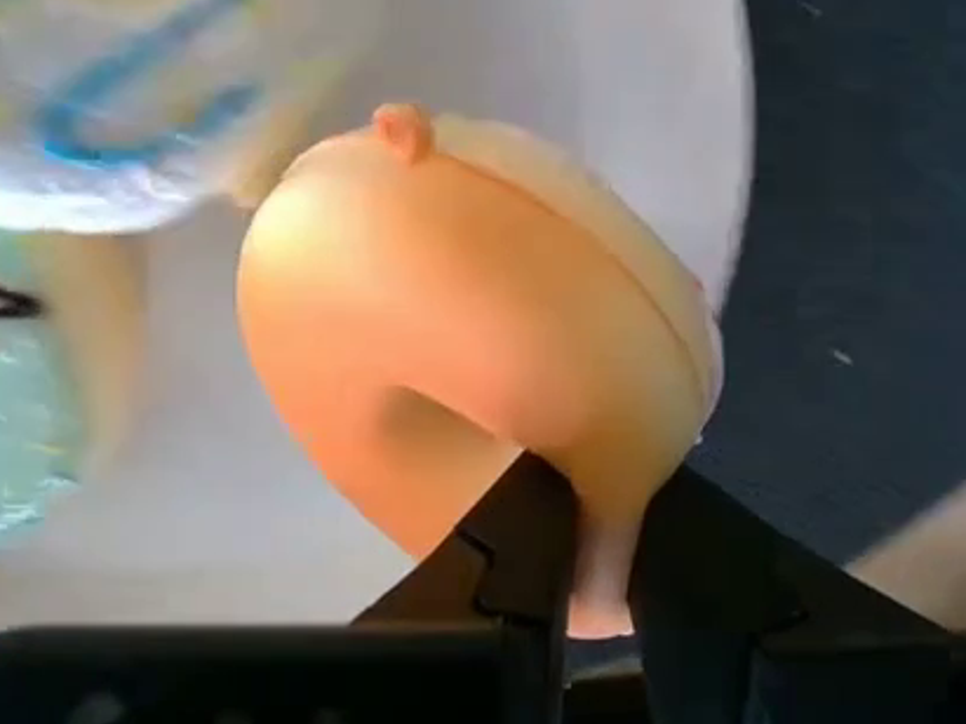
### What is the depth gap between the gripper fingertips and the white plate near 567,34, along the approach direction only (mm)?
56 mm.

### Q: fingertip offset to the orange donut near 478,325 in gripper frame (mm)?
17 mm to the left; 29 mm up; 18 mm back.

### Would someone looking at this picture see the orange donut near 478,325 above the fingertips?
Yes.

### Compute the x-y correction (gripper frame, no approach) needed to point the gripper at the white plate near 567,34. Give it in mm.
5 mm to the left; 62 mm up.

